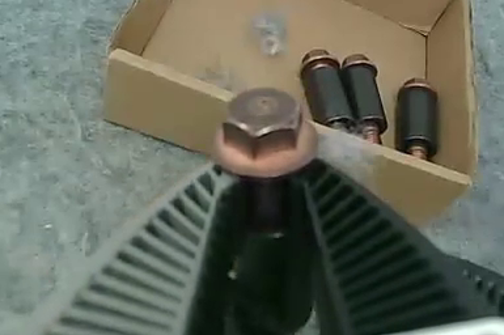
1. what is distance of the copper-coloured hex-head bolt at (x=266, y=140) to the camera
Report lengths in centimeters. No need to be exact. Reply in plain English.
The camera sees the copper-coloured hex-head bolt at (x=266, y=140) at a depth of 12 cm.
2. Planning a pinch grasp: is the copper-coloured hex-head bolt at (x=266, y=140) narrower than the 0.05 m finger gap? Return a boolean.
True
